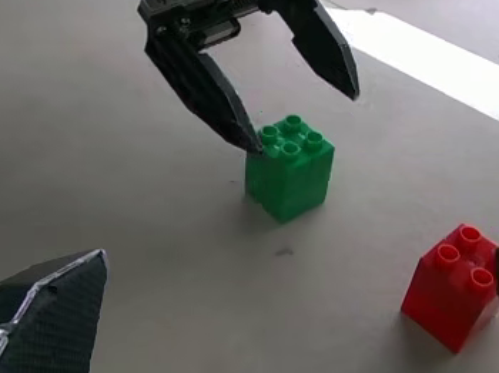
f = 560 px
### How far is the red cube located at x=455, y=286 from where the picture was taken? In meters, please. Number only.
0.214

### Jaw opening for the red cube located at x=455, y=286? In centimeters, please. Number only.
3.5

